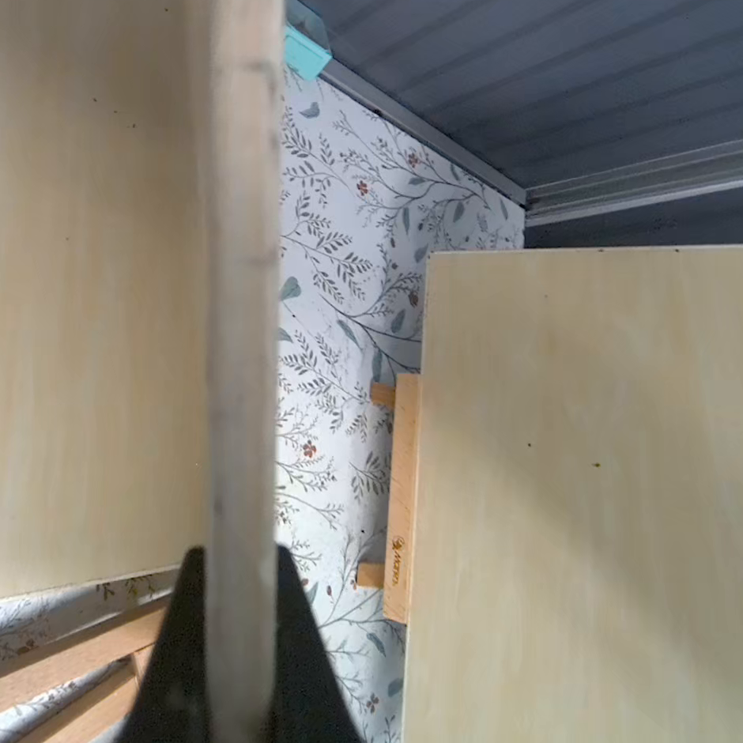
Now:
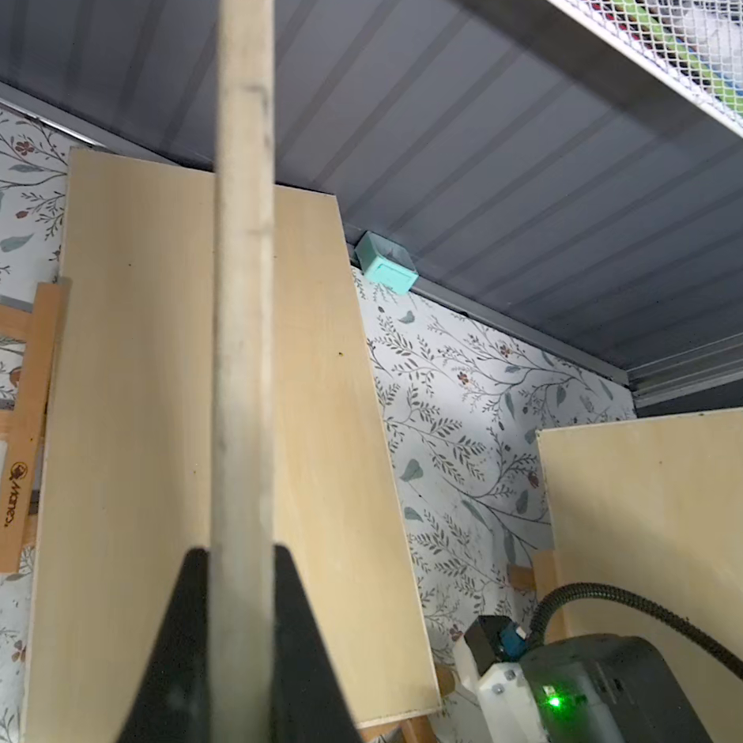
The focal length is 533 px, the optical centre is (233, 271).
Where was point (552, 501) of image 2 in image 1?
[428, 326]
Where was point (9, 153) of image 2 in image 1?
out of view
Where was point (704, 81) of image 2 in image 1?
out of view
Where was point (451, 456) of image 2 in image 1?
[334, 274]
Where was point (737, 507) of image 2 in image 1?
[607, 348]
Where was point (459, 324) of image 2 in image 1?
[370, 124]
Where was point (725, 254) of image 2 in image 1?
[675, 70]
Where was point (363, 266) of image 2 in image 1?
hidden
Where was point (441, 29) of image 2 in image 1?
out of view
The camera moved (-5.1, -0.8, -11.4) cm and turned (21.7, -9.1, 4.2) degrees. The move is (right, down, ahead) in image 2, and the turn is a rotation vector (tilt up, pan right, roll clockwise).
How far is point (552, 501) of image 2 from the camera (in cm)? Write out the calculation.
Same point in image 1: (428, 326)
Lens distortion: small, but non-square pixels can throw off triangulation
Depth ≈ 51.6 cm
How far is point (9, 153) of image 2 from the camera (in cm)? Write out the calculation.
Same point in image 1: out of view, so can't triangulate
Depth ≈ 50.4 cm
